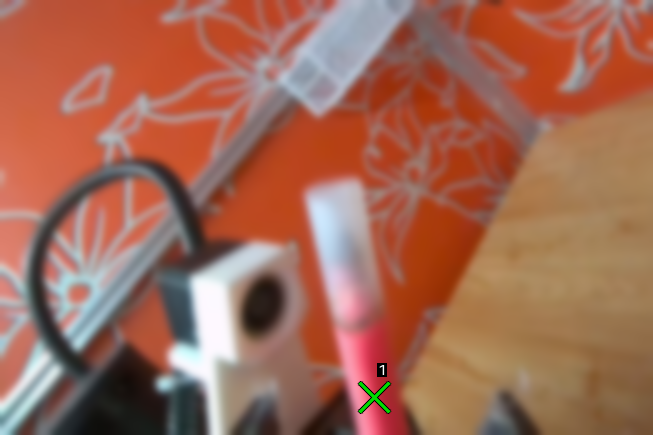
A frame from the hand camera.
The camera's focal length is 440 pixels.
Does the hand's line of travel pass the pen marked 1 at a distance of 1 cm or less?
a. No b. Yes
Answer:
a
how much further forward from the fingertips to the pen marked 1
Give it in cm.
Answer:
2.0 cm
